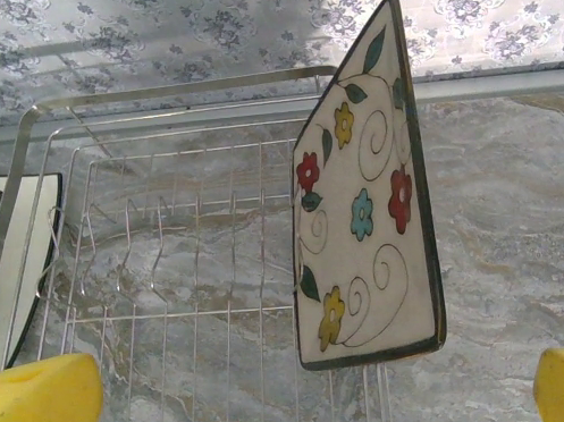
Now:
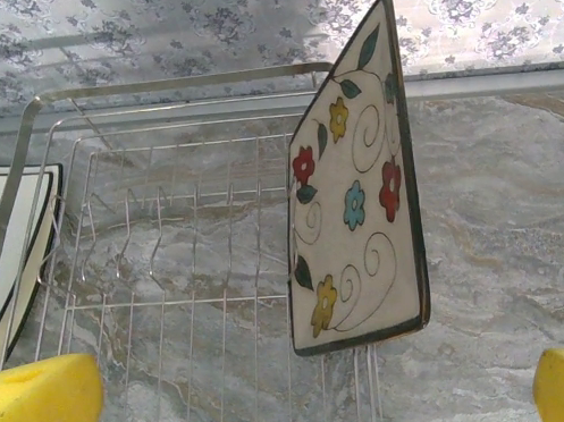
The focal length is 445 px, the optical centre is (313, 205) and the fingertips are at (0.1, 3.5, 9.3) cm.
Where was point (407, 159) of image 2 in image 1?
[419, 169]
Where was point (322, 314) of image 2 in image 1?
[330, 327]
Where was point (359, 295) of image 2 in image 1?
[368, 309]
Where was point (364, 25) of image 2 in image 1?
[370, 27]
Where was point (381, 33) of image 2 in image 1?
[388, 36]
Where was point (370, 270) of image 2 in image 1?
[380, 284]
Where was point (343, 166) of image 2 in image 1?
[349, 173]
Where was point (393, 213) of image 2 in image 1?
[403, 225]
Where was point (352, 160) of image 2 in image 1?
[359, 168]
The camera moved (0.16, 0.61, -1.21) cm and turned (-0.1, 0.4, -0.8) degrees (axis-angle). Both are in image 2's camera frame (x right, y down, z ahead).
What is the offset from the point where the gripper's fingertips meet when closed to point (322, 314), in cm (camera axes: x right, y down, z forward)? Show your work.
Same point in image 1: (330, 327)
Lens distortion: small
With the camera's turn undone = (330, 327) rotated by (0.1, -0.4, 0.8) degrees = (325, 326)
Parallax in y = 326 - 314 = 12 px
Pixels from centre = 326 - 205 = 121 px
Depth = (focal length * move down - pixels from centre * move ahead) / parallax = (445 * 0.61 - 121 * (-1.21)) / 12 = (271.45 - (-146.41)) / 12 = 417.86 / 12 = 34.8 cm
Right of the camera = (x - centre x) * depth / focal length = (322 - 313) * 34.8 / 445 = 0.7 cm
Down from the camera = (y - centre y) * depth / focal length = (314 - 205) * 34.8 / 445 = 8.5 cm
Offset = (right, down, depth) - fingertips = (0.7, 8.5, 34.8) - (0.1, 3.5, 9.3) = (0.6, 5.0, 25.5) cm
If I closed now, would that point be between the fingertips? no
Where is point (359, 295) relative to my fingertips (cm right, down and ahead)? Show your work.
Same point in image 1: (368, 309)
Lens distortion: small
With the camera's turn undone = (368, 309) rotated by (0.1, -0.4, 0.8) degrees = (363, 309)
Parallax in y = 309 - 295 = 14 px
Pixels from centre = 309 - 205 = 104 px
Depth = (focal length * move down - pixels from centre * move ahead) / parallax = (445 * 0.61 - 104 * (-1.21)) / 14 = (271.45 - (-125.84)) / 14 = 397.29 / 14 = 28.4 cm
Right of the camera = (x - centre x) * depth / focal length = (359 - 313) * 28.4 / 445 = 2.9 cm
Down from the camera = (y - centre y) * depth / focal length = (295 - 205) * 28.4 / 445 = 5.7 cm
Offset = (right, down, depth) - fingertips = (2.9, 5.7, 28.4) - (0.1, 3.5, 9.3) = (2.8, 2.2, 19.1) cm
If I closed now, would that point be between the fingertips? no
